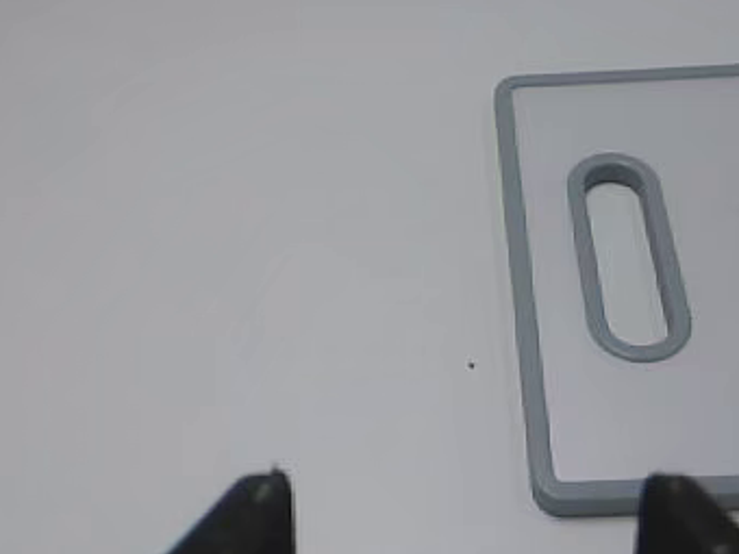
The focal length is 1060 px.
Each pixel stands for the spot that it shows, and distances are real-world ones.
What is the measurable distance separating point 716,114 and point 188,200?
0.793 ft

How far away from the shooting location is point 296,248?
17.99 inches

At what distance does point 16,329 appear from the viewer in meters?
0.446

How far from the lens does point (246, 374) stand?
41.9 centimetres

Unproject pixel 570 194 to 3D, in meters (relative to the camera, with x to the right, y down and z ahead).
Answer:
(0.086, -0.036, 0.453)

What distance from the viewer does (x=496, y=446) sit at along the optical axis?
0.385 m

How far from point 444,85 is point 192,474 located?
0.746ft

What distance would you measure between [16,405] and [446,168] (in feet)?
0.668

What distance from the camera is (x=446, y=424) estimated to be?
1.289ft

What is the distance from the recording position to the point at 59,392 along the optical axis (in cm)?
42.4

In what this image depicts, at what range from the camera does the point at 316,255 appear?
45.4cm

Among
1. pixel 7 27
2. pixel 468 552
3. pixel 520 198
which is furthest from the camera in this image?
pixel 7 27

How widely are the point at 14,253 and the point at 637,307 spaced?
266 mm

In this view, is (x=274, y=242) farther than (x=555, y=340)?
Yes

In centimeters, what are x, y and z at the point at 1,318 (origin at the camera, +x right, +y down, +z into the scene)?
(-15.0, 1.7, 45.0)

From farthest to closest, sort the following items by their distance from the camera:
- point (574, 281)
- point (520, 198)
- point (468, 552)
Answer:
point (520, 198), point (574, 281), point (468, 552)

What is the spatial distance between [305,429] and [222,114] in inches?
7.31

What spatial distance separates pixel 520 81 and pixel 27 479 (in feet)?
0.912

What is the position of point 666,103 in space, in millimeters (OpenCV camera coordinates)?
(137, -80, 484)

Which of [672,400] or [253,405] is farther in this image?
[253,405]

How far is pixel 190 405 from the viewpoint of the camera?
16.22 inches

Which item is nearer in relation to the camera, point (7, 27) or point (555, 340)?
point (555, 340)

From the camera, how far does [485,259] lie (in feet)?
1.448
